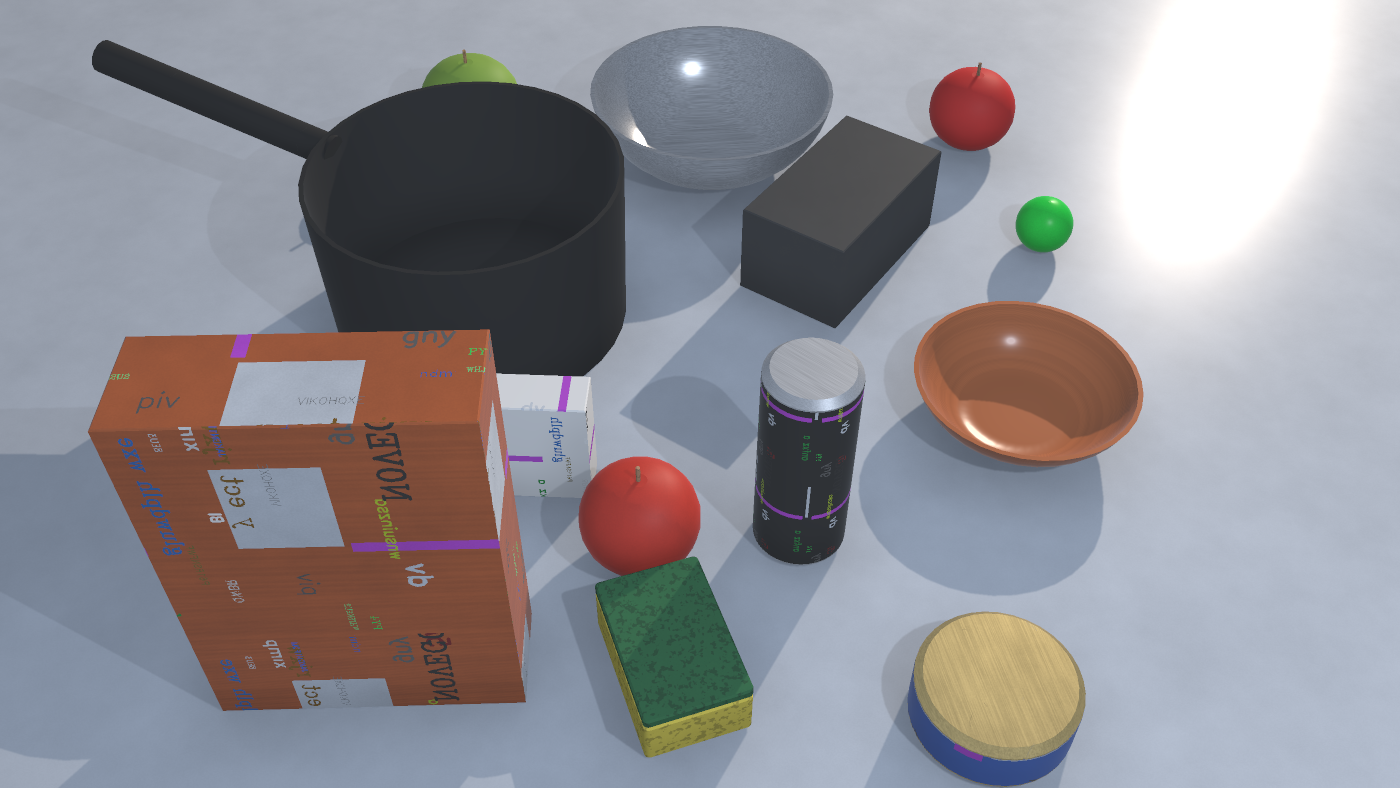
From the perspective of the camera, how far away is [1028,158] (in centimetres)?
101.9

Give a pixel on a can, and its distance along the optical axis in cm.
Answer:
[995,698], 64.4 cm

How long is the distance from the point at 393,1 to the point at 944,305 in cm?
60.2

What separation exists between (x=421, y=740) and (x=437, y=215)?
41.5cm

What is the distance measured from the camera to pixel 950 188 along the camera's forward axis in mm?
992

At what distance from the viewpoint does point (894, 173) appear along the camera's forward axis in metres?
0.892

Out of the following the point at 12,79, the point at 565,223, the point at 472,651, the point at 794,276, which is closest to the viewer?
the point at 472,651

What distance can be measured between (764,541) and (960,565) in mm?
113

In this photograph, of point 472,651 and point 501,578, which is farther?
point 472,651

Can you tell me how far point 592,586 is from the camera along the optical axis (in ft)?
2.404

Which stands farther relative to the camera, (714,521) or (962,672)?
(714,521)

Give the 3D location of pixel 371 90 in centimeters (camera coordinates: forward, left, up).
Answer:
(108.0, 27.1, 25.0)

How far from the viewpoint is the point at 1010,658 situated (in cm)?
66.1

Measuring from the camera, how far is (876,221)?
861mm

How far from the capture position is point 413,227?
0.938 metres

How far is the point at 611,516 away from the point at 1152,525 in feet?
1.046

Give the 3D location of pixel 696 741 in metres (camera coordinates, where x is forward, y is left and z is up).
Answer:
(0.662, 0.002, -0.175)

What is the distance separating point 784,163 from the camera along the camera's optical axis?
3.105ft
